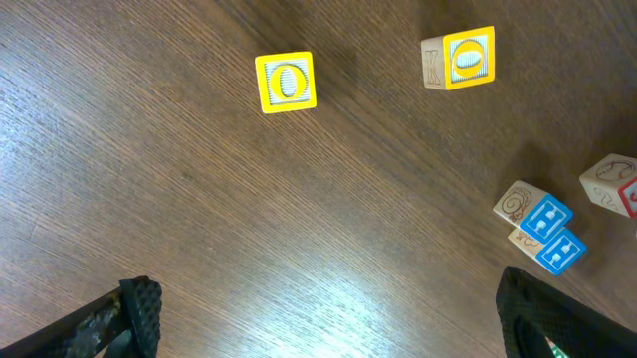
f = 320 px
For the TCP to aim directly at the yellow-faced cube at (x=284, y=69), the required in-plane correction is 1.8 cm left and 4.9 cm up.
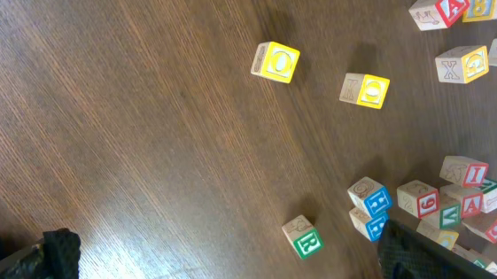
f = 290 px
For the TCP to aim directly at the yellow-faced cube at (x=275, y=60), the required in-plane correction is 5.0 cm right and 2.5 cm up.
